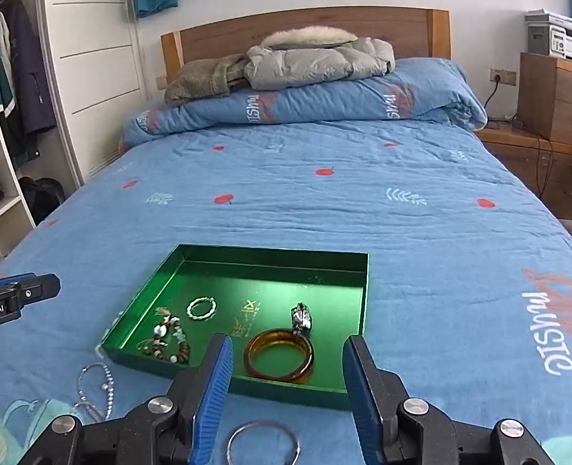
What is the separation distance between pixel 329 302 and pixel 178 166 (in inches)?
29.41

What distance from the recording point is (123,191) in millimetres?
858

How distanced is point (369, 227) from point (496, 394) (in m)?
0.360

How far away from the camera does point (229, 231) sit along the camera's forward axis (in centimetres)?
59.6

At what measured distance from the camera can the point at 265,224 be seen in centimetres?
60.8

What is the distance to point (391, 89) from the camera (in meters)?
1.173

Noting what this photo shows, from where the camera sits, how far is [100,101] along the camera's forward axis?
4.794ft

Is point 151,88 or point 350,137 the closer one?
point 350,137

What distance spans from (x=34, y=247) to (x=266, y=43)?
121.8cm

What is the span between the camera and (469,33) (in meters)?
1.343

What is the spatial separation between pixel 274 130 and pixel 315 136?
0.219 m

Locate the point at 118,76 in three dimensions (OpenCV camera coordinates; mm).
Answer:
(-954, -911, 1586)

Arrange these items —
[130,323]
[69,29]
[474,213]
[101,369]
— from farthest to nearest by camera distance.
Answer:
[69,29] > [474,213] > [130,323] > [101,369]

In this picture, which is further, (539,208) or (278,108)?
(278,108)

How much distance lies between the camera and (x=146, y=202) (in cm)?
76.7

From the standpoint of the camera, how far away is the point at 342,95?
120.3 cm

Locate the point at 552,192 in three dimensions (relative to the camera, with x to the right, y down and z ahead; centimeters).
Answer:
(136.1, -23.4, 128.8)

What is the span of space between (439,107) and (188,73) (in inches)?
41.73

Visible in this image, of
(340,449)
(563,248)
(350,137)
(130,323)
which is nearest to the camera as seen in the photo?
(340,449)

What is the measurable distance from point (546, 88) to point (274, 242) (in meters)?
1.603

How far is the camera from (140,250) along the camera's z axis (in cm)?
57.6

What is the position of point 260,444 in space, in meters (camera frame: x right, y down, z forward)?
(-0.024, 0.194, 0.261)

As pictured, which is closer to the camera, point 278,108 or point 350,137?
point 350,137
